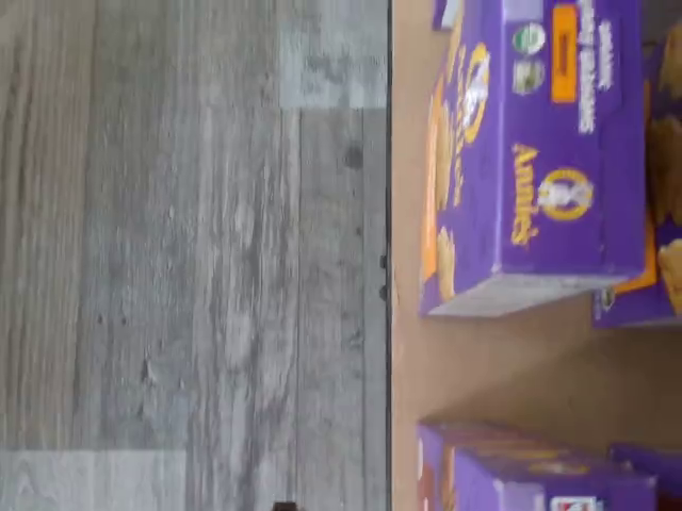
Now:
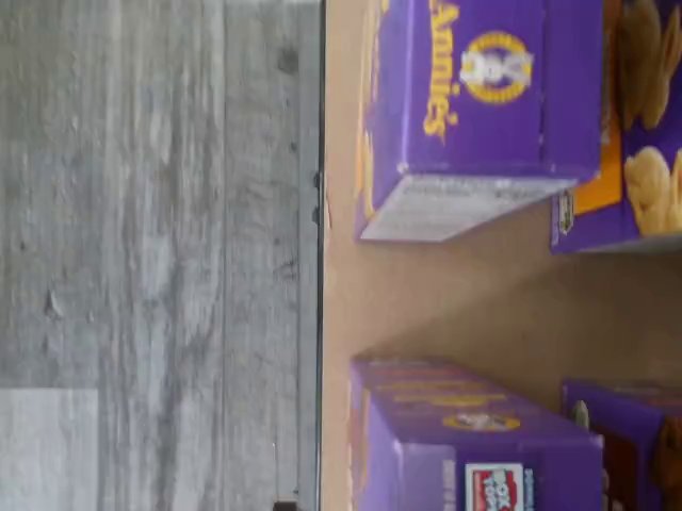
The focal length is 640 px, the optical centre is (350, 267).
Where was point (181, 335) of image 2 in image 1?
[260, 401]
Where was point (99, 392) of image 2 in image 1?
[187, 453]
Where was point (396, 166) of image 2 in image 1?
[491, 267]
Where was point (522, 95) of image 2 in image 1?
[585, 214]
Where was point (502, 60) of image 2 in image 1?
[569, 188]
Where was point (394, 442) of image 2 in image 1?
[494, 481]
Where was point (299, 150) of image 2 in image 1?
[364, 234]
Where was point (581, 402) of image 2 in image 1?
[627, 462]
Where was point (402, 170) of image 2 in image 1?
[495, 270]
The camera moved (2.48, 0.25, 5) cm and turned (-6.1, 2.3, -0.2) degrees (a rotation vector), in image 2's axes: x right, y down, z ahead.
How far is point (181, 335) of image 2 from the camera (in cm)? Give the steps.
Same point in image 1: (260, 401)
Lens distortion: small
With the camera's turn undone = (260, 401) rotated by (6.1, -2.3, 0.2) degrees = (235, 331)
Parallax in x = 235 - 181 = 54 px
Pixels from centre = 235 - 350 = -115 px
Depth = (focal length * move right - pixels from centre * move ahead) / parallax = (640 * 2.48 - (-115) * 5) / 54 = (1587.2 - (-575)) / 54 = 2162.2 / 54 = 40.0 cm
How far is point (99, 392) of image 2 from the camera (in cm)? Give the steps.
Same point in image 1: (187, 453)
Lens distortion: small
With the camera's turn undone = (187, 453) rotated by (6.1, -2.3, 0.2) degrees = (163, 382)
Parallax in x = 163 - 99 = 64 px
Pixels from centre = 163 - 350 = -187 px
Depth = (focal length * move right - pixels from centre * move ahead) / parallax = (640 * 2.48 - (-187) * 5) / 64 = (1587.2 - (-935)) / 64 = 2522.2 / 64 = 39.4 cm
